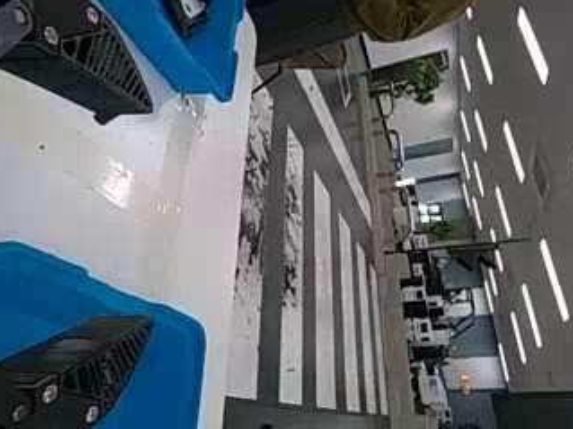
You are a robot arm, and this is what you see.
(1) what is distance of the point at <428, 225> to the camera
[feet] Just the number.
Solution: 26.3
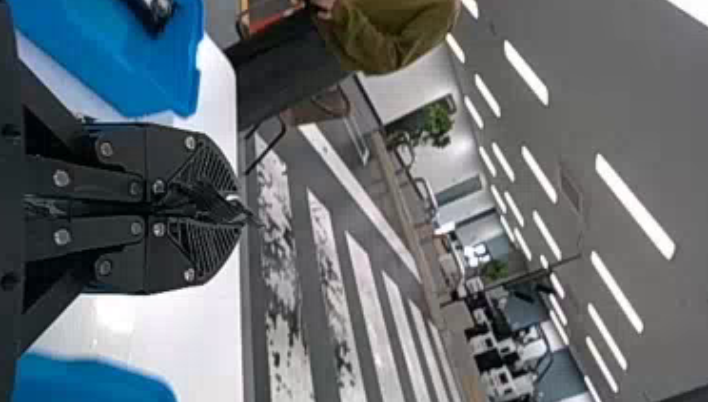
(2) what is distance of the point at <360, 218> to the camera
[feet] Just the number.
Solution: 15.8
